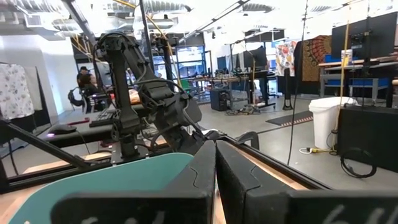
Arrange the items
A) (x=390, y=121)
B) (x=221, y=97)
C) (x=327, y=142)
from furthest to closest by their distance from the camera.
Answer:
1. (x=221, y=97)
2. (x=327, y=142)
3. (x=390, y=121)

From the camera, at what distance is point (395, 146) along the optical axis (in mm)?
1717

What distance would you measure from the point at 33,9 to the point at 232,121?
4557 mm

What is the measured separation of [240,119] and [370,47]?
2.31 m

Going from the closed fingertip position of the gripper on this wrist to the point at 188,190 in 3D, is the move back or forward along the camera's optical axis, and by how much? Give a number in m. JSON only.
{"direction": "back", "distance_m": 0.052}

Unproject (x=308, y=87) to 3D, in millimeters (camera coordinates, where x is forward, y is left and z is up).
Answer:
(5447, -3038, 685)

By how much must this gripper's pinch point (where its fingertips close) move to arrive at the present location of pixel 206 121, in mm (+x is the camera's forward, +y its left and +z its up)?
(4176, -177, -148)

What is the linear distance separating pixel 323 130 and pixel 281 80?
2927 millimetres

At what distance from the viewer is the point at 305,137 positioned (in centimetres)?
283.8

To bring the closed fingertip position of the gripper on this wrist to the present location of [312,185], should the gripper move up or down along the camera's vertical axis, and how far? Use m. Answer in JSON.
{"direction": "down", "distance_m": 0.142}

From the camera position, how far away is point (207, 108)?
541.5cm

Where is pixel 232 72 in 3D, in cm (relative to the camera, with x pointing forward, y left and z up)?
(506.9, -88.0, 102.5)

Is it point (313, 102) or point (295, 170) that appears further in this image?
point (313, 102)

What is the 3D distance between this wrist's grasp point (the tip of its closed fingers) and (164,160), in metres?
0.32

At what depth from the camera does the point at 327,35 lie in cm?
497.1

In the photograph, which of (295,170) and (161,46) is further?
(161,46)

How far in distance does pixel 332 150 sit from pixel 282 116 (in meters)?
1.83

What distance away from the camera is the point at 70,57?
197.81 inches

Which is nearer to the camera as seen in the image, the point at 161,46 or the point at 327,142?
the point at 161,46

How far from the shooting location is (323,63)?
15.125ft

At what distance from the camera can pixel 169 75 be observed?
4.718 feet

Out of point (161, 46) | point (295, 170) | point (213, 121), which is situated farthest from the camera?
point (213, 121)

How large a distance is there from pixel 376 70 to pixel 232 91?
3081mm

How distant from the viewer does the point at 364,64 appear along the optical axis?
2.21 meters

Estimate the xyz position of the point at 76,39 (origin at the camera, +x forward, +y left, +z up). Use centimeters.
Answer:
(484.3, 292.8, 179.0)

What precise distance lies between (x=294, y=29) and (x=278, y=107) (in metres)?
2.37

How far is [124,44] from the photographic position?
55.9 cm
